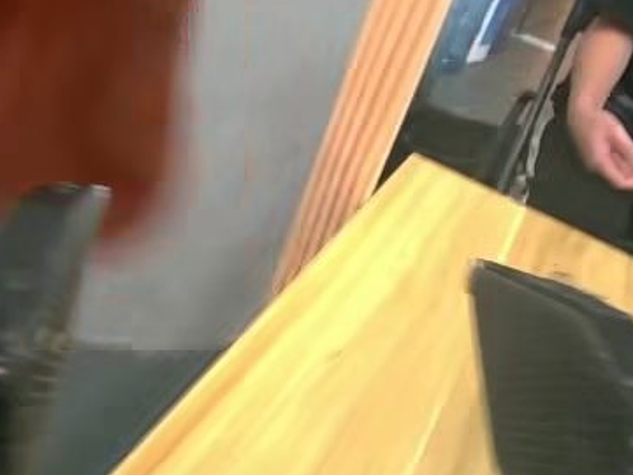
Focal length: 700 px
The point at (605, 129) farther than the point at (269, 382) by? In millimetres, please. 594
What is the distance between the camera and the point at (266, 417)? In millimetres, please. 344
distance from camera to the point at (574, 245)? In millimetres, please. 500
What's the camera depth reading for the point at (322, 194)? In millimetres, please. 496
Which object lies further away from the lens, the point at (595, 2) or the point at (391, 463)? point at (595, 2)
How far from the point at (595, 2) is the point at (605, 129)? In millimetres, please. 170
